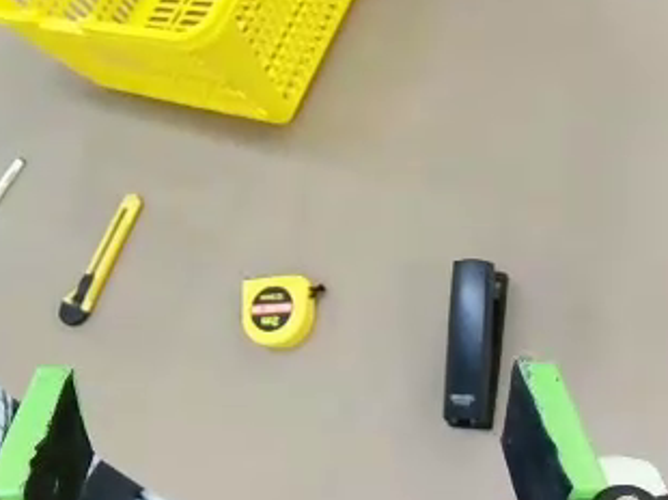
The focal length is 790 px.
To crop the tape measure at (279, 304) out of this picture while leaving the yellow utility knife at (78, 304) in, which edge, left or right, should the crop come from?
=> Right.
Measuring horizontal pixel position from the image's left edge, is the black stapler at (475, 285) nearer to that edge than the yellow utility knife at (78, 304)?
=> No.
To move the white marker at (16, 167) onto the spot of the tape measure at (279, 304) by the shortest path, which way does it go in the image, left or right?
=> Right.
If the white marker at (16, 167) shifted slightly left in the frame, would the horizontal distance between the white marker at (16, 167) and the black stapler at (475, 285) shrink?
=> No.
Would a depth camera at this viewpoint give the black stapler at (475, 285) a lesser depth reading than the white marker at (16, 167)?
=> Yes.
